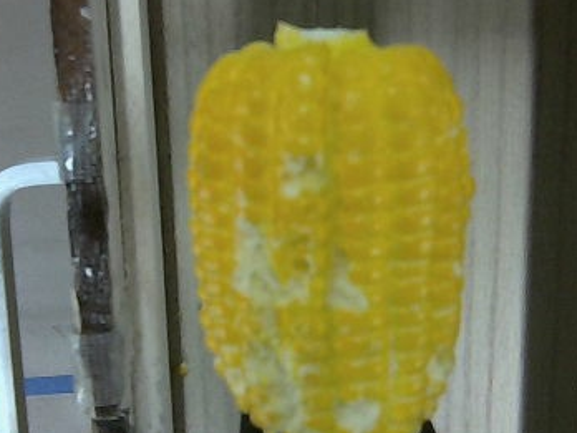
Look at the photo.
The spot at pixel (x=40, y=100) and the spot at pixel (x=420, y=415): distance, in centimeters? Around 29.1 centimeters.
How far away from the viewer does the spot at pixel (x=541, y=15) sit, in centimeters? It's roughly 26.6 centimeters from the lens.
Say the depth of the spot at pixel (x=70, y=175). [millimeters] Estimated at 189 millimeters.
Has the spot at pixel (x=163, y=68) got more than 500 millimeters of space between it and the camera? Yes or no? No
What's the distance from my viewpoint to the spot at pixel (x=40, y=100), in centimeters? About 36.8 centimeters from the camera.
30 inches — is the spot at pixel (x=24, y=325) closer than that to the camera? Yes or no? Yes
